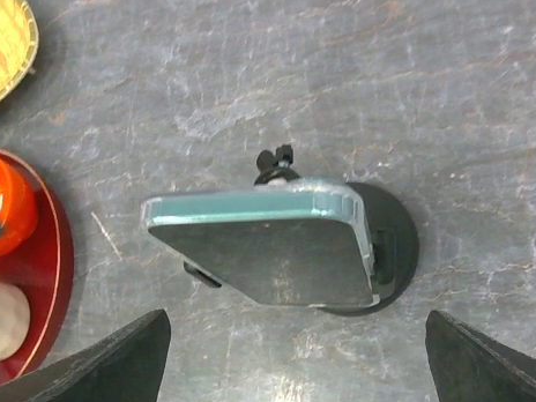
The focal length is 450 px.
Q: Which way should I jog the tool to line it up with the round-based holder at (x=39, y=267), left or right?
A: Left.
Q: Say how far the tool tip is from the phone stand at (x=317, y=267). (Unit: inches)
A: 1.7 inches.
Q: How much more forward travel do the fingers need to be level with the round-based holder at (x=39, y=267) (inches)?
A: 8.9 inches.
